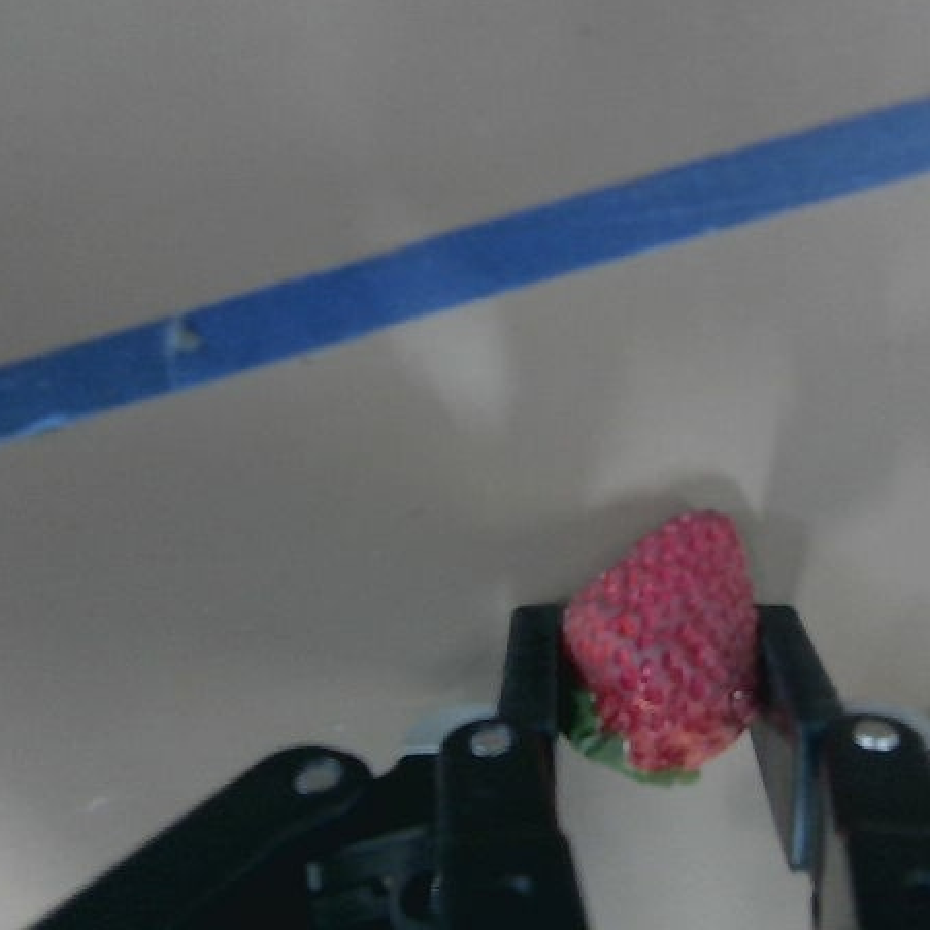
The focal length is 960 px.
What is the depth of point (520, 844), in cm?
8.5
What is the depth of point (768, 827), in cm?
19.4
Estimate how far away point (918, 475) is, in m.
0.153
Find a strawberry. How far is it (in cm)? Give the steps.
Position in the image: (660, 629)
Endpoints: (659, 526), (659, 782)
Size in pixels = 782 - 526 = 256 px
Actual size: about 3.7 cm
Distance = focal length * actual size / size in pixels = 960 * 3.7 / 256 = 13.9 cm
